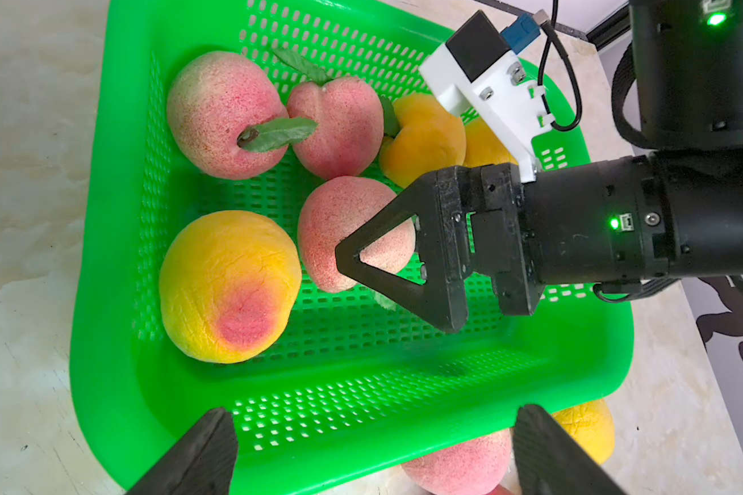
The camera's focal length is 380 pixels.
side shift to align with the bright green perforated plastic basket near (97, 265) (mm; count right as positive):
-102
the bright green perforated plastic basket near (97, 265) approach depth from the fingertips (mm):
58
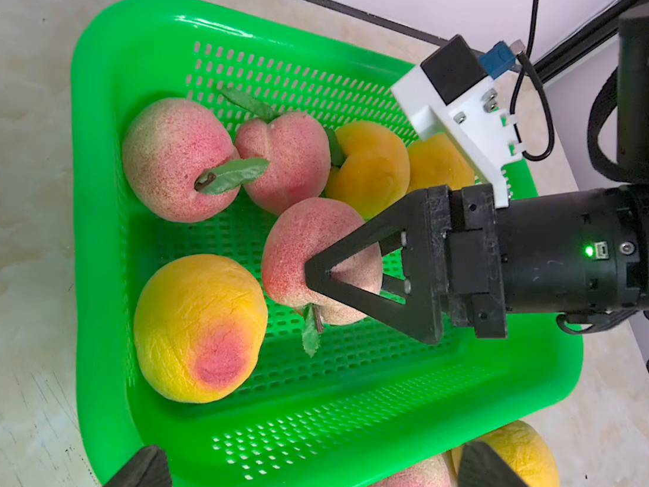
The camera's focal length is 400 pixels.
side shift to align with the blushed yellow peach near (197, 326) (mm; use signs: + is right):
-54
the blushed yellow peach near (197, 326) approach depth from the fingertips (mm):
95
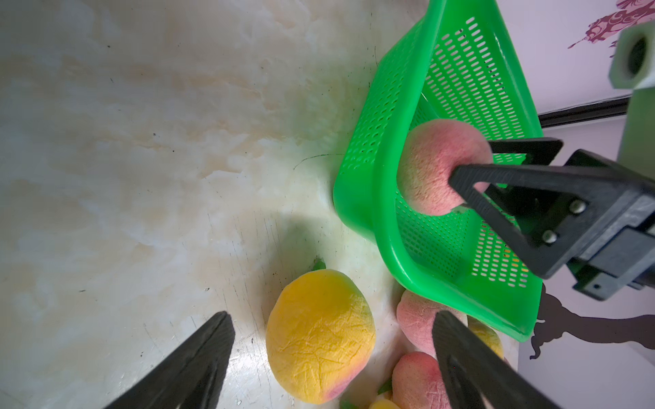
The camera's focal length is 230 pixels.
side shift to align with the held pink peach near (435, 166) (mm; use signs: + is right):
77
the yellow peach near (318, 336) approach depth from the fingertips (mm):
24
